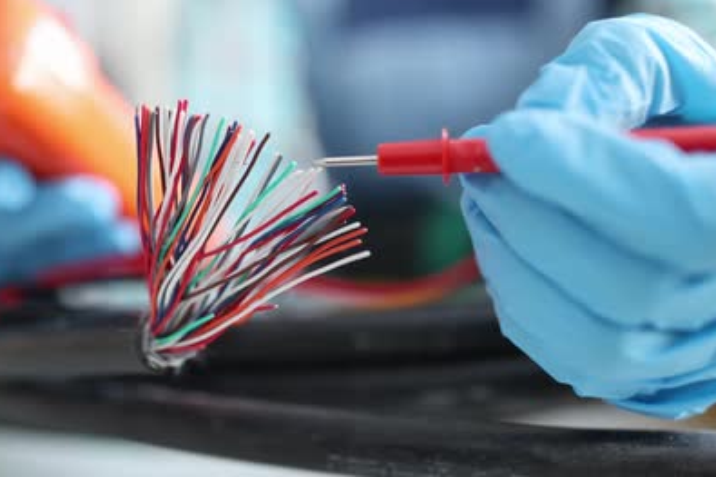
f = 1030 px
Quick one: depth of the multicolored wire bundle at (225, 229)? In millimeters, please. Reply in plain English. The multicolored wire bundle at (225, 229) is at a depth of 339 millimeters.
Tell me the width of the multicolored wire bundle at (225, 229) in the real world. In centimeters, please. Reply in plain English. The multicolored wire bundle at (225, 229) measures 6.9 centimeters across.
